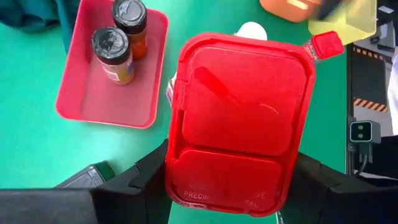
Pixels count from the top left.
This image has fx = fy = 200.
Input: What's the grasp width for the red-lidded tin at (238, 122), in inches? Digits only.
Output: 2
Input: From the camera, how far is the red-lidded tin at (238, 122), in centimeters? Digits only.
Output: 7
